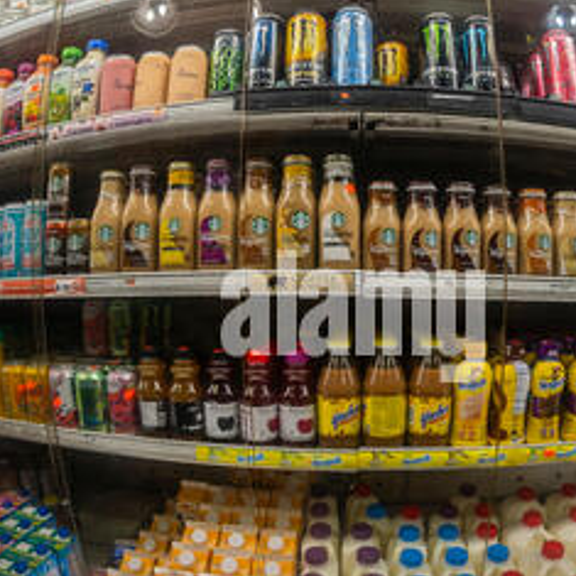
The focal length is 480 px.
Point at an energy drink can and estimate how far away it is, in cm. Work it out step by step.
Location: (351, 47)
Opposite edges: (351, 6), (351, 84)
Size in the image = 84 − 6 = 78 px
Actual size ≈ 15.7 cm
Distance = focal length × actual size / size in the image = 480 × 15.7 / 78 = 96.6 cm
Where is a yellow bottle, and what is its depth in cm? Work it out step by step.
Location: (471, 395)
Opposite edges: (469, 444), (476, 341)
Size in the image = √((476 − 469)² + (444 − 341)²) = 103 px
Actual size ≈ 20.1 cm
Distance = focal length × actual size / size in the image = 480 × 20.1 / 103 = 93.7 cm
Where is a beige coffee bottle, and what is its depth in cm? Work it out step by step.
Location: (339, 216)
Opposite edges: (339, 155), (339, 268)
Size in the image = 268 − 155 = 113 px
Actual size ≈ 21.3 cm
Distance = focal length × actual size / size in the image = 480 × 21.3 / 113 = 90.5 cm
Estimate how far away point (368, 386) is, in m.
0.942
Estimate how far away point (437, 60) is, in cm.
99.4
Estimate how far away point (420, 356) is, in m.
0.953
